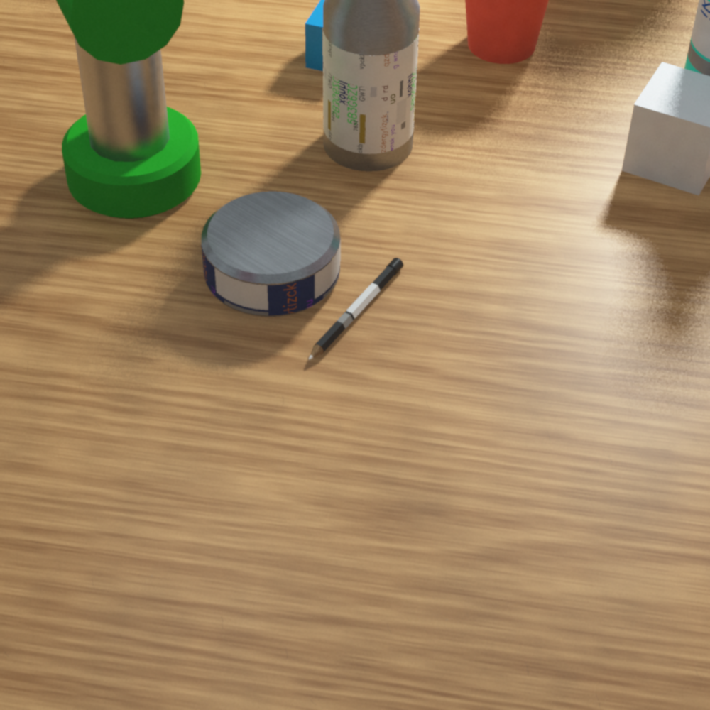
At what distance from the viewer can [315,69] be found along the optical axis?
1034 mm

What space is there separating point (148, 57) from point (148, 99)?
4.1 centimetres

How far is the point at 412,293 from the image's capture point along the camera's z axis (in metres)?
0.868

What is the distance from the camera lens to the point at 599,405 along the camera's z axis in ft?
2.641

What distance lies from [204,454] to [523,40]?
0.434m

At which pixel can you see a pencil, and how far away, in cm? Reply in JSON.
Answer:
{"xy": [356, 307], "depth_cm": 84.8}

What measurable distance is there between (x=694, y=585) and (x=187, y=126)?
44.3 centimetres

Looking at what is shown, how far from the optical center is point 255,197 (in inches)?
34.47

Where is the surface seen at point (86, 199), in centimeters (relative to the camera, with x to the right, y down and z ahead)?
(-17.4, -10.1, 90.8)

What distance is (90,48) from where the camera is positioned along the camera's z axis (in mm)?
817

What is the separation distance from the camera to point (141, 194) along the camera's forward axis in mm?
896

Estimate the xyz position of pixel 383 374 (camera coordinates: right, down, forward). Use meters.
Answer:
(0.016, 0.011, 0.820)

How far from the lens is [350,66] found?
35.19 inches

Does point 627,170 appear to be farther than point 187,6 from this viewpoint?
No

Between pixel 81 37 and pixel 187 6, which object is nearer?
pixel 81 37

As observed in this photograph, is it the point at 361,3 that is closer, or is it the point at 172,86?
the point at 361,3

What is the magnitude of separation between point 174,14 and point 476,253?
0.785ft

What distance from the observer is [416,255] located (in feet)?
2.927
